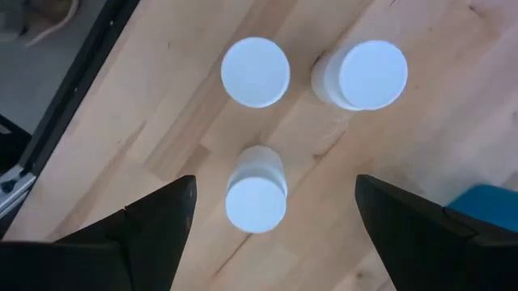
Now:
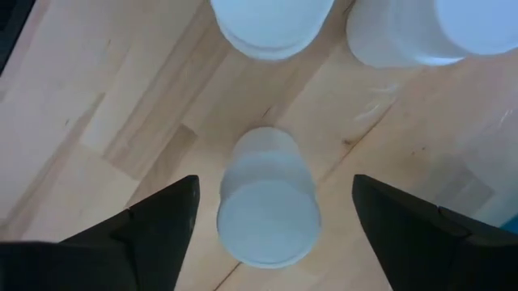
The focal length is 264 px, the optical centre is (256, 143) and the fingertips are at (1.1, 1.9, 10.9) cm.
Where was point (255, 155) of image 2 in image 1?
[250, 165]
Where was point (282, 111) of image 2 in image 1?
[270, 134]
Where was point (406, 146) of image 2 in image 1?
[358, 159]
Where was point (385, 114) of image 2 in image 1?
[341, 137]
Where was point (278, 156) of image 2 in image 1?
[266, 166]
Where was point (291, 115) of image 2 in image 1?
[276, 137]
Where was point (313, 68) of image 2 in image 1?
[290, 105]
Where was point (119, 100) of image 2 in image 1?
[156, 127]
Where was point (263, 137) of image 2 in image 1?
[256, 153]
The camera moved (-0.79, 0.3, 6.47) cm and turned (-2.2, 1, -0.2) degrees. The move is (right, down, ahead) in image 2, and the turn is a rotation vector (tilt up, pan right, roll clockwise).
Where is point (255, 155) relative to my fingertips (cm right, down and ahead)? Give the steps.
In image 1: (250, 165)
Lens distortion: small, but the shift is too small to rely on once the turn is undone
Depth by eye: about 10.0 cm
Right of the camera = (x - centre x) * depth / focal length = (255 - 256) * 10.0 / 264 = 0.0 cm
Down from the camera = (y - centre y) * depth / focal length = (155 - 143) * 10.0 / 264 = 0.5 cm
Offset = (right, down, depth) - fingertips = (0.0, 0.5, 10.0) - (1.1, 1.9, 10.9) = (-1.1, -1.4, -0.9) cm
Between the fingers? maybe
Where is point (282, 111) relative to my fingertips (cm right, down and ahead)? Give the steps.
In image 1: (270, 134)
Lens distortion: small
With the camera's turn undone = (270, 134) rotated by (2.2, -1, 0.2) degrees = (265, 124)
Disparity in x = 265 - 282 = -17 px
Pixels from centre = 265 - 256 = 9 px
Depth = (focal length * move right - pixels from centre * move ahead) / disparity = (264 * (-0.79) - 9 * 6.47) / (-17) = (-208.56 - 58.23) / (-17) = -266.79 / (-17) = 15.7 cm
Right of the camera = (x - centre x) * depth / focal length = (282 - 256) * 15.7 / 264 = 1.5 cm
Down from the camera = (y - centre y) * depth / focal length = (111 - 143) * 15.7 / 264 = -1.9 cm
Offset = (right, down, depth) - fingertips = (1.5, -1.9, 15.7) - (1.1, 1.9, 10.9) = (0.4, -3.8, 4.8) cm
Between the fingers? no
